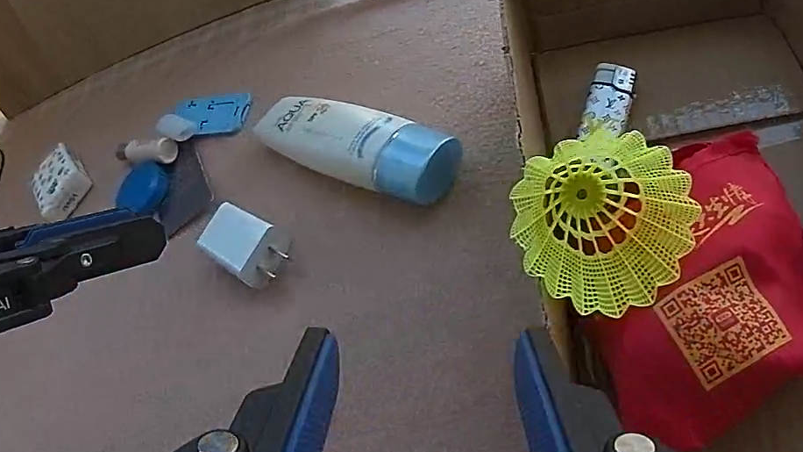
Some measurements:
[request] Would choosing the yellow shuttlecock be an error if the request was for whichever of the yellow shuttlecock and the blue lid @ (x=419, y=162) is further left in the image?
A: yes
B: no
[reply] A
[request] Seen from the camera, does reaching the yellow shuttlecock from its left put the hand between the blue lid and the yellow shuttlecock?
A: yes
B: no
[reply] A
